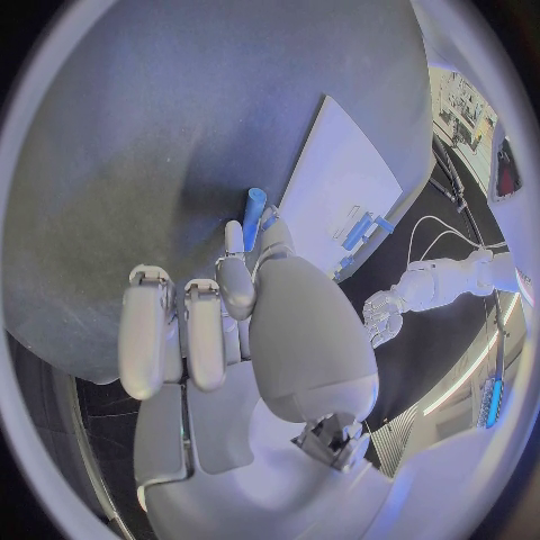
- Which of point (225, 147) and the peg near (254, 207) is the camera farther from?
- The peg near (254, 207), it's more distant.
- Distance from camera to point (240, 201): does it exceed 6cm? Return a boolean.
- true
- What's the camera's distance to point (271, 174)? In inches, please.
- Looks like 4.4in.
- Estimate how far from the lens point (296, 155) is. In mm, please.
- Somewhere near 108mm.
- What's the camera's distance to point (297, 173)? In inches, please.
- Close to 4.6in.
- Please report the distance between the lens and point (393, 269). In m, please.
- Close to 0.651m.
